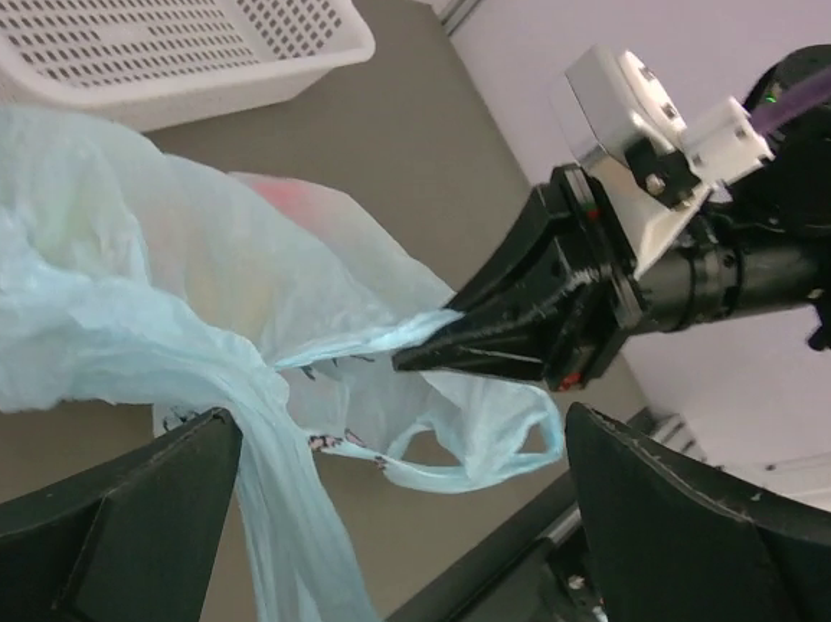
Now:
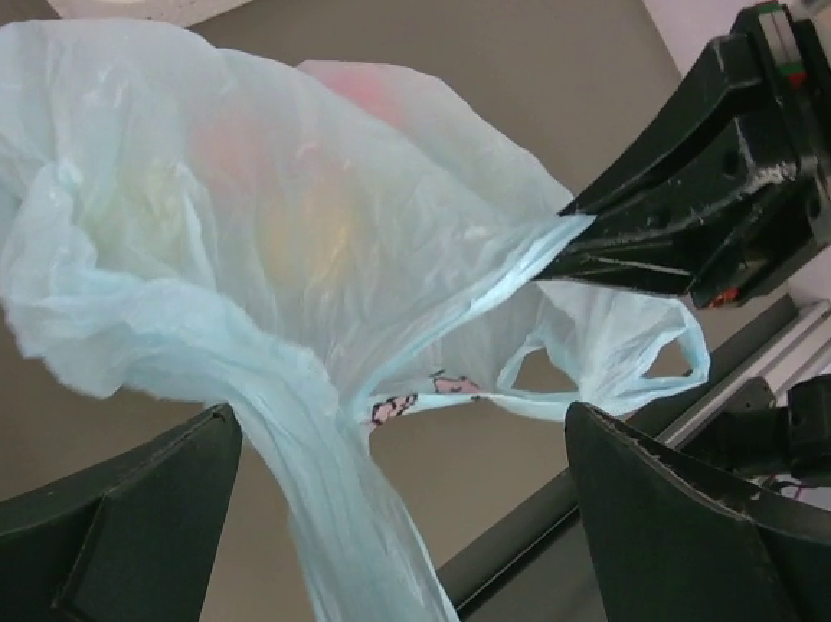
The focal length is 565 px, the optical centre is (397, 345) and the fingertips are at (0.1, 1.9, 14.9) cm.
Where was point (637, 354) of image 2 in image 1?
[511, 434]
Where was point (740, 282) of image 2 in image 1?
[579, 366]
